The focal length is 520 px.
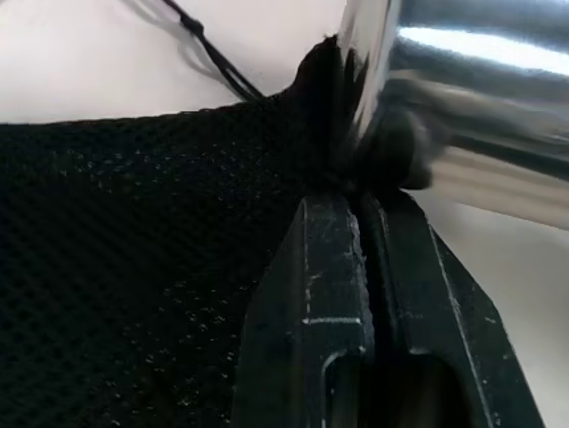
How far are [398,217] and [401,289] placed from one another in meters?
0.018

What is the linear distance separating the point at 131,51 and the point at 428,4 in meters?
0.141

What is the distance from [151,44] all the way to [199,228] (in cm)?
10.7

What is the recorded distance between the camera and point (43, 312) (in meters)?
0.114

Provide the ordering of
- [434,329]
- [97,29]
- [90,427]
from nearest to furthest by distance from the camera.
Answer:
[434,329] < [90,427] < [97,29]

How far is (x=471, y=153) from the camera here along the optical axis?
80 mm

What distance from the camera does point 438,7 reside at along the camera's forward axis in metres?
0.075

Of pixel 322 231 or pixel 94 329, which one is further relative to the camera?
pixel 94 329

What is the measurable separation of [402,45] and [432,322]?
0.132ft

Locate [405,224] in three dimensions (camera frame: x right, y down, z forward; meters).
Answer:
(0.018, 0.002, 0.078)

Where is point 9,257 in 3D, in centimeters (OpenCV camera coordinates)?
(-6.3, 1.0, 12.1)

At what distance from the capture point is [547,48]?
7.4 centimetres

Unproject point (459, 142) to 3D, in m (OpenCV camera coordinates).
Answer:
(0.027, -0.011, 0.080)

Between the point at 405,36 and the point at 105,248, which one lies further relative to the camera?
the point at 105,248

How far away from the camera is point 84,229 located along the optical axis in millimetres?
120

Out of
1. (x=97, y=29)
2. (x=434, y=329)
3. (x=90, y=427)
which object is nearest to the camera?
(x=434, y=329)

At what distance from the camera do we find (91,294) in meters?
0.112

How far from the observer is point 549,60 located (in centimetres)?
7.4

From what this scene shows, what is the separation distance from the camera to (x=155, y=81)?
0.182m

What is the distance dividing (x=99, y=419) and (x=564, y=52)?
102 mm

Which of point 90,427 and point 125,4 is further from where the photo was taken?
point 125,4

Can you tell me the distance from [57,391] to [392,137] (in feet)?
0.266

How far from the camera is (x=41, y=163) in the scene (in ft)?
0.432
